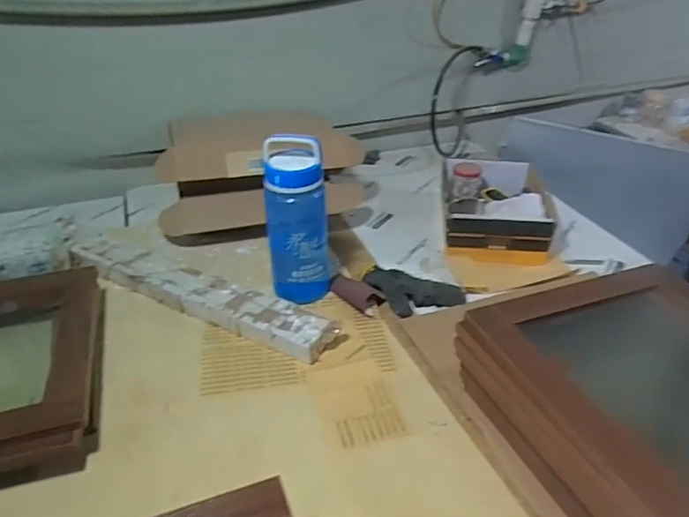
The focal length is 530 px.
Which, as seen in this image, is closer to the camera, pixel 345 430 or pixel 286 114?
pixel 345 430

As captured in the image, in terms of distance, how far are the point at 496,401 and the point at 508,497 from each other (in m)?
0.119

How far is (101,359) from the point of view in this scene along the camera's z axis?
82.5 centimetres

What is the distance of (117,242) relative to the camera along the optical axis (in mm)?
1040

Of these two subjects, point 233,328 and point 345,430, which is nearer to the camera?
point 345,430

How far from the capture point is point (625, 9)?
160.2 centimetres

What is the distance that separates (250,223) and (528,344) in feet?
2.357

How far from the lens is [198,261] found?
1.035m

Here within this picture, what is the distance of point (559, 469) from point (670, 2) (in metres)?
1.684

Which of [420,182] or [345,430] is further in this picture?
[420,182]

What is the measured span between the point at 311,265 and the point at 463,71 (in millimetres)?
887

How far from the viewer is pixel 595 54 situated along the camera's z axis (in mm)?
1628

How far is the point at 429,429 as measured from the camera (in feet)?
2.343

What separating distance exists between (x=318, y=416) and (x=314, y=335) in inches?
5.25

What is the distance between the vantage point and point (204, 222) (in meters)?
1.116

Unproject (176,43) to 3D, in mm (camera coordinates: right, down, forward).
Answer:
(-475, -609, 1503)

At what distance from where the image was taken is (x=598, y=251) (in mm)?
1148

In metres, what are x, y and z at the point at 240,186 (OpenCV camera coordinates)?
(-0.230, -0.159, 1.170)

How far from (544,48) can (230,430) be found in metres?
1.411

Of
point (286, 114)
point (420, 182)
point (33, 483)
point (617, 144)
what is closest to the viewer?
point (33, 483)

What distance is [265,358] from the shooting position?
829 millimetres

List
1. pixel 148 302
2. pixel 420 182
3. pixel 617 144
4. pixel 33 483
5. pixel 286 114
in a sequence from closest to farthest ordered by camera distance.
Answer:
pixel 33 483, pixel 148 302, pixel 286 114, pixel 420 182, pixel 617 144

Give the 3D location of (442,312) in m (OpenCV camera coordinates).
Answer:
(0.175, 0.097, 0.948)
